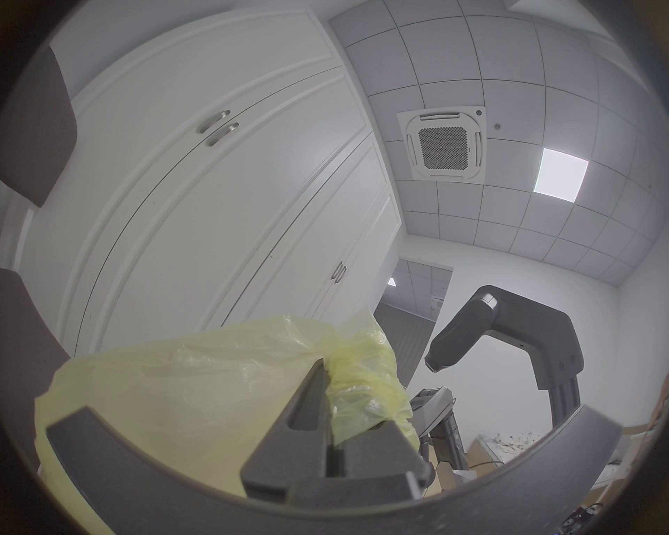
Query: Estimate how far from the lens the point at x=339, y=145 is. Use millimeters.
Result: 720 mm
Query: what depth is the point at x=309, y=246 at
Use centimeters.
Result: 74.8 cm
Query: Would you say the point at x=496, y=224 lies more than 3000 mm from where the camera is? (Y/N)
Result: N
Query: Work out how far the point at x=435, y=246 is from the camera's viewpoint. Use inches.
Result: 107.3 in
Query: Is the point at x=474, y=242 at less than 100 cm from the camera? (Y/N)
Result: N
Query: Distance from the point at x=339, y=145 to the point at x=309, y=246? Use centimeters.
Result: 48.6 cm
